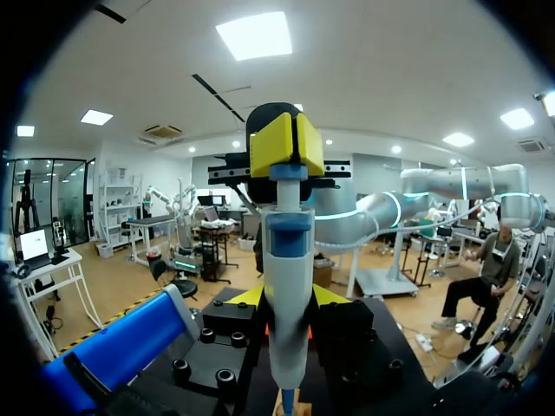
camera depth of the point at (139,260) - 2.42 m
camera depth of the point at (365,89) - 1.83 m
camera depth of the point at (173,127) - 2.95 m
